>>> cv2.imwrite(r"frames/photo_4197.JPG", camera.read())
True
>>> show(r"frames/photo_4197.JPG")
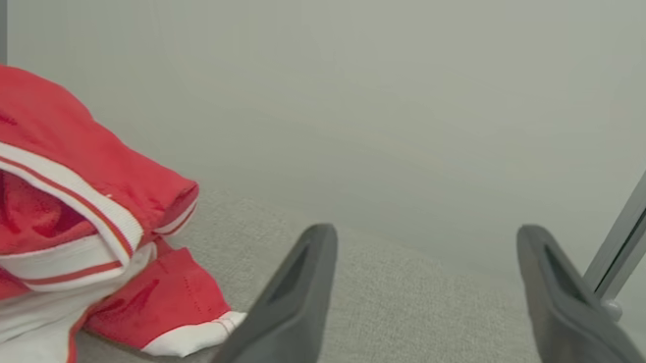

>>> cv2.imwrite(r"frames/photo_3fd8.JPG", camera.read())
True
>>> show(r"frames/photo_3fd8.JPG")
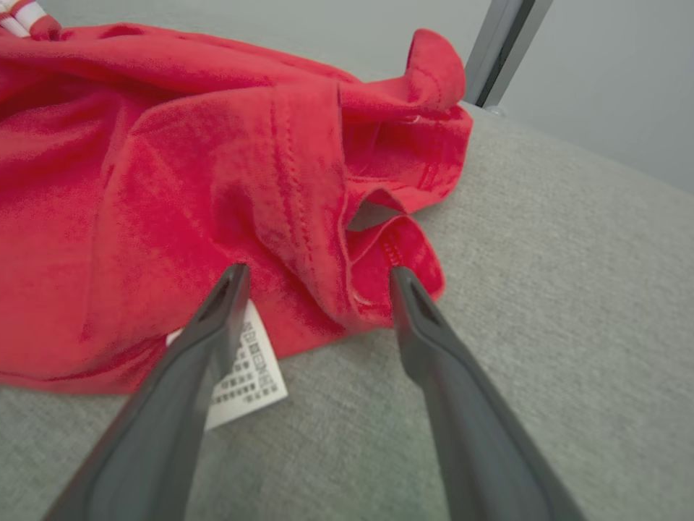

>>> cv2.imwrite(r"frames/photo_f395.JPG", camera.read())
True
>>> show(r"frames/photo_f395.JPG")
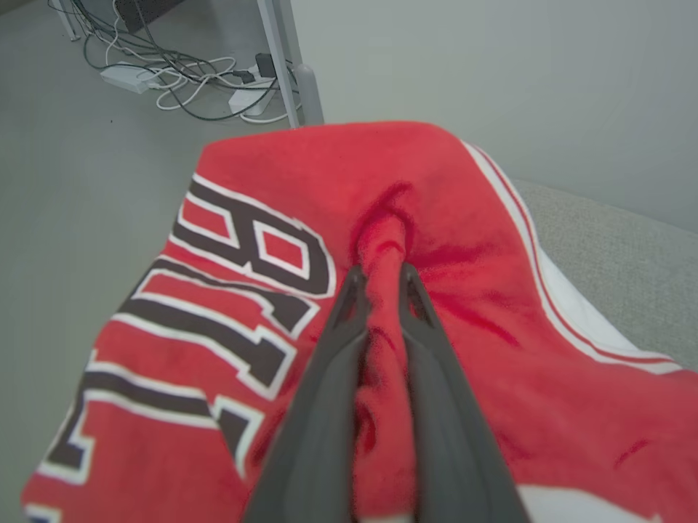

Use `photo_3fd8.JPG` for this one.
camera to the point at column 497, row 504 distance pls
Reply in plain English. The depth is 5.5 cm.
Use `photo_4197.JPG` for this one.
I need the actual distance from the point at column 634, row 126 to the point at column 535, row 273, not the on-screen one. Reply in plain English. Somewhere around 63.1 cm.
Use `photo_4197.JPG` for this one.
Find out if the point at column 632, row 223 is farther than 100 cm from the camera No
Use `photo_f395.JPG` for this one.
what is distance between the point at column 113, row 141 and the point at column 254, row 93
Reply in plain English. approx 41.3 cm
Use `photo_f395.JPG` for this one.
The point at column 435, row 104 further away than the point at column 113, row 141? No
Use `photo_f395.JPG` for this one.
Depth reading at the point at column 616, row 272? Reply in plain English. The camera is 22.8 cm from the point at column 616, row 272.
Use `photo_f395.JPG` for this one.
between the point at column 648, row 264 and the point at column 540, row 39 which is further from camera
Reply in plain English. I think the point at column 540, row 39.
